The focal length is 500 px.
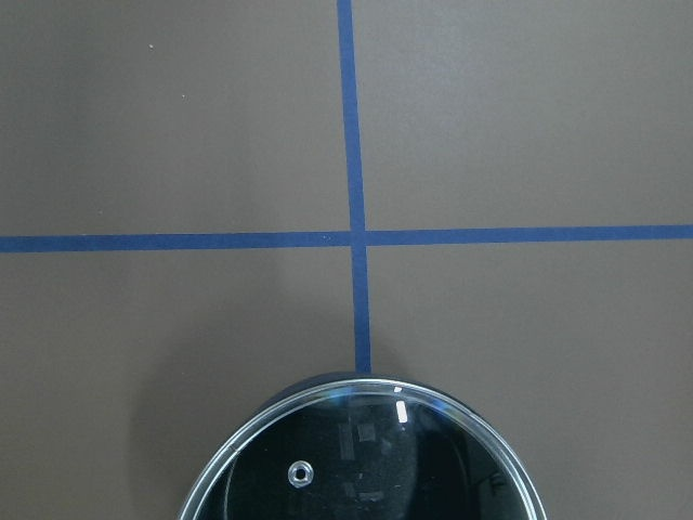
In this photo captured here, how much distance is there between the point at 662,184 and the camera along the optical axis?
1.176 feet

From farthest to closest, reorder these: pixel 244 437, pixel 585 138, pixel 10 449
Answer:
1. pixel 585 138
2. pixel 10 449
3. pixel 244 437

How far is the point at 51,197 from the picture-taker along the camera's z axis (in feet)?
1.03

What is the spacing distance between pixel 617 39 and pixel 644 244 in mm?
152

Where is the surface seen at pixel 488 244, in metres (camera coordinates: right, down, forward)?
(0.096, -0.012, 0.340)

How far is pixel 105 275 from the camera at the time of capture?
0.31 meters

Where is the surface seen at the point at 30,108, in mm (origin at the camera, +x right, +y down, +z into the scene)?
(-200, -97, 318)

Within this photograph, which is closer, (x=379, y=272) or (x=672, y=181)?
(x=379, y=272)

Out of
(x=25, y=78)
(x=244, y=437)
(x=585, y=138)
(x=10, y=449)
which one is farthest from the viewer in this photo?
(x=585, y=138)

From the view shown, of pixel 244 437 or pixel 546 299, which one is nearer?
pixel 244 437

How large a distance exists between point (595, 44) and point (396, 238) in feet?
0.68

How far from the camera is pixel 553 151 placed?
0.35 meters

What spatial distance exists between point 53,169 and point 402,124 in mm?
227

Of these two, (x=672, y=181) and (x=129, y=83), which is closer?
(x=129, y=83)

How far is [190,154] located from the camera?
0.33m

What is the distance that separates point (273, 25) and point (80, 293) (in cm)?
21.5

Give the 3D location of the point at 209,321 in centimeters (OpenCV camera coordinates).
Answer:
(-8.6, 3.7, 31.6)

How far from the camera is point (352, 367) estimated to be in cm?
32.2

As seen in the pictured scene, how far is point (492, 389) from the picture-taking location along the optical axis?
0.33m

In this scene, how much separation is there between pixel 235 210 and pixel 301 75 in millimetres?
103

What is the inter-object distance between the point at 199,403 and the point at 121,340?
0.06 m

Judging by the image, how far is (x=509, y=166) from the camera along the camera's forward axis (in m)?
0.35

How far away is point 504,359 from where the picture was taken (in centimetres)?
33.3
